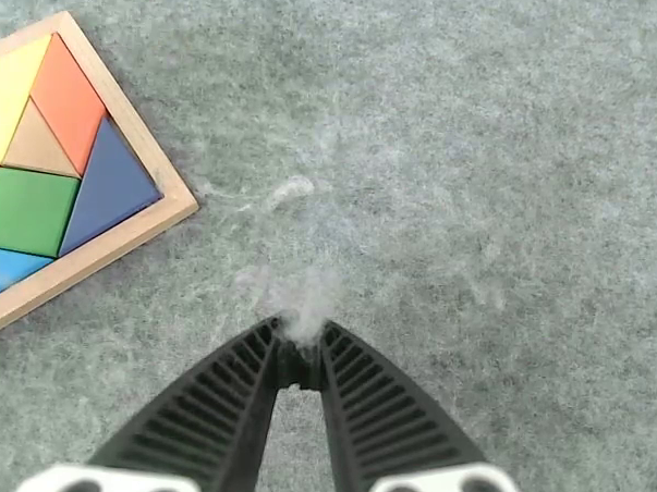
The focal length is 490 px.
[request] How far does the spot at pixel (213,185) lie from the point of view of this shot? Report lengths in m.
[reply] 0.232 m
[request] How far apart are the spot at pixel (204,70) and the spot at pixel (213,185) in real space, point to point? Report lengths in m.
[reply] 0.063 m
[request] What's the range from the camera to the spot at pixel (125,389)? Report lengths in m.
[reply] 0.205 m
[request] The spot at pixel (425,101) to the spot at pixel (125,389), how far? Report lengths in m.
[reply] 0.194 m
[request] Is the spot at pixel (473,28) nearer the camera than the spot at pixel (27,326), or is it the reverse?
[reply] the spot at pixel (27,326)
